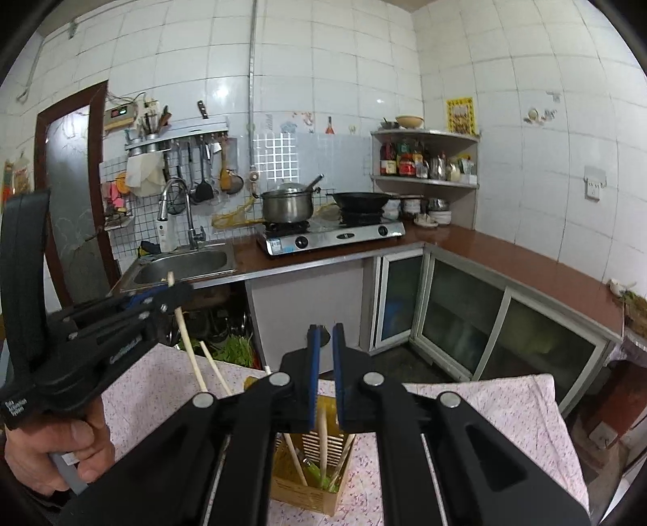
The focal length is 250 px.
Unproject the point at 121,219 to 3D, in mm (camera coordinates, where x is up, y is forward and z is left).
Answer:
(237, 956, 1045)

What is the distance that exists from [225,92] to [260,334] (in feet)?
4.328

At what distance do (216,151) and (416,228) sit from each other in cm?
126.5

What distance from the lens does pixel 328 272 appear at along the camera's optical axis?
1128 millimetres

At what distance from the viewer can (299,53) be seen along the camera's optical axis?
3.728ft

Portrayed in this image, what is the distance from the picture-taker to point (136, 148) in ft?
2.989

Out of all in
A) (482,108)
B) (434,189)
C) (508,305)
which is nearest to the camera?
(508,305)

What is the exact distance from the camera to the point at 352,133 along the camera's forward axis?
1.480 m

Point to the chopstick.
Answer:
(188,348)

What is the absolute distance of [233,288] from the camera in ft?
3.343

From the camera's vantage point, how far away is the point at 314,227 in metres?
1.164

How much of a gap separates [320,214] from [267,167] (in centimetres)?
41.6

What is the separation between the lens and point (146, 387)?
372 mm

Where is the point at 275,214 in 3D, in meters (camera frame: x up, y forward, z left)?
(0.230, 1.092, 0.216)

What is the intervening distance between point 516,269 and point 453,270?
0.340 metres

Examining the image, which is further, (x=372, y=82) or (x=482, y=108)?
(x=372, y=82)

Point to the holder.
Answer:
(299, 492)

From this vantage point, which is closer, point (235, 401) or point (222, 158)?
point (235, 401)

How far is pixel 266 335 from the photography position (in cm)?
108.0
